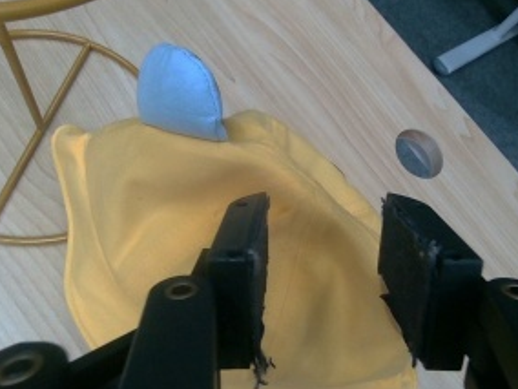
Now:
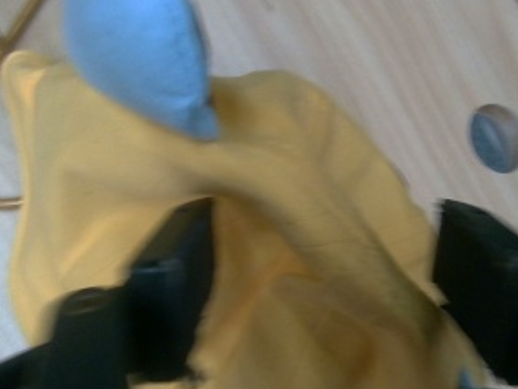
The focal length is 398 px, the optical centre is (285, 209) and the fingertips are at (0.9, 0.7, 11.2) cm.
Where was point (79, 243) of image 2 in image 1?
[128, 241]
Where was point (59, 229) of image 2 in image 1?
[117, 228]
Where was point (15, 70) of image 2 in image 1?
[64, 137]
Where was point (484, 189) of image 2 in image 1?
[414, 191]
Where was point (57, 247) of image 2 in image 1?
[114, 243]
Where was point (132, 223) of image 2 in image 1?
[166, 221]
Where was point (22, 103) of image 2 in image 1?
[73, 158]
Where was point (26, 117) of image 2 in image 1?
[77, 167]
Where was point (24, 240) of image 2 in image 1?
[74, 257]
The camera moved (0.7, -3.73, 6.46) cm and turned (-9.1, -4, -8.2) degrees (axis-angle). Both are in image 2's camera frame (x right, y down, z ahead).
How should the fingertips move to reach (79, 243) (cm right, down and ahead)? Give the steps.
Same point in image 1: (128, 241)
Lens distortion: small
Without the rotation = (128, 241) rotated by (9.1, 4, 8.2) degrees = (160, 158)
Disparity in y = 158 − 243 = -85 px
Pixels from centre = 158 − 209 = -51 px
Depth = (focal length × move down − pixels from centre × move ahead) / disparity = (398 × (-3.73) − (-51) × 6.46) / (-85) = (-1484.54 − (-329.46)) / (-85) = -1155.08 / (-85) = 13.6 cm
Right of the camera = (x − centre x) × depth / focal length = (79 − 285) × 13.6 / 398 = -7.0 cm
Down from the camera = (y − centre y) × depth / focal length = (243 − 209) × 13.6 / 398 = 1.2 cm
From the fingertips = (right, down, depth) − fingertips = (-7.0, 1.2, 13.6) − (0.9, 0.7, 11.2) = (-7.9, 0.5, 2.4) cm
Between the fingers? no
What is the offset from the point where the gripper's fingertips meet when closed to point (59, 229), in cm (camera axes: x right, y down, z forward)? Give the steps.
Same point in image 1: (117, 228)
Lens distortion: small
Without the rotation = (117, 228) rotated by (9.1, 4, 8.2) degrees = (151, 143)
Disparity in x = 151 − 59 = 92 px
Pixels from centre = 151 − 285 = -134 px
Depth = (focal length × move right − pixels from centre × move ahead) / disparity = (398 × 0.7 − (-134) × 6.46) / 92 = (278.6 − (-865.64)) / 92 = 1144.24 / 92 = 12.4 cm
Right of the camera = (x − centre x) × depth / focal length = (59 − 285) × 12.4 / 398 = -7.0 cm
Down from the camera = (y − centre y) × depth / focal length = (229 − 209) × 12.4 / 398 = 0.6 cm
From the fingertips = (right, down, depth) − fingertips = (-7.0, 0.6, 12.4) − (0.9, 0.7, 11.2) = (-7.9, -0.1, 1.2) cm
Between the fingers? no
